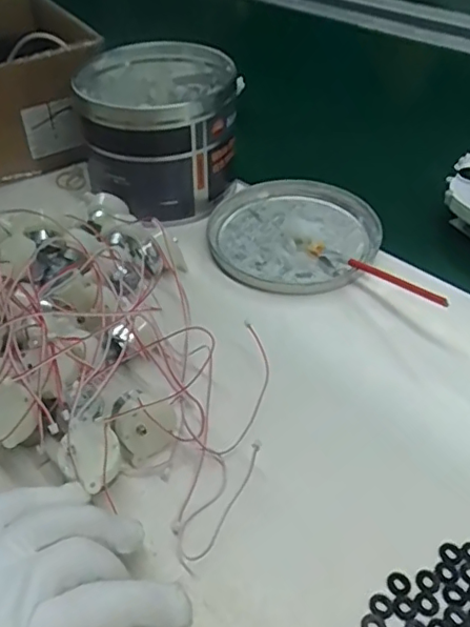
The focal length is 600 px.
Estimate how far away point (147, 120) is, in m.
0.458
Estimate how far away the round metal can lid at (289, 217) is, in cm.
47.4
